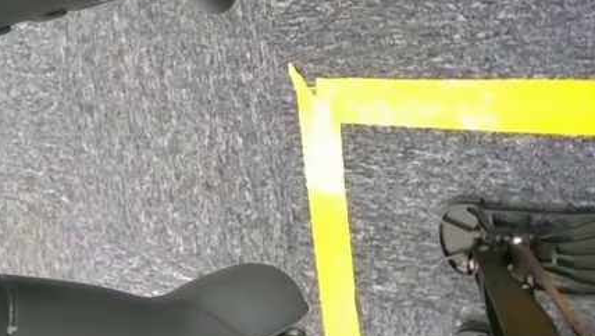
- Estimate depth: point (481, 231). (Unit: centimeters) Reply in plain English.
- I'd say 70.7 centimeters.
- What distance is point (480, 229) from the camera at? (Unit: centimeters) Reply in plain English.
- About 70.9 centimeters from the camera.
- Is point (325, 114) at a shallower depth than point (41, 97)?
- yes
- does point (6, 88) sit further than 200 centimeters away from the lens
- no
- In this picture, how far from the camera is point (344, 286)? (Unit: centimeters) Reply in plain English.
- Maybe 88.9 centimeters.
- Guess how far point (142, 172) is from the lens. (Unit: centimeters) Reply in plain English.
- I'd estimate 105.0 centimeters.
- How far does point (480, 229) sit from point (142, 172)? (Unit: centimeters) Reply in plain English.
- I'd say 59.5 centimeters.
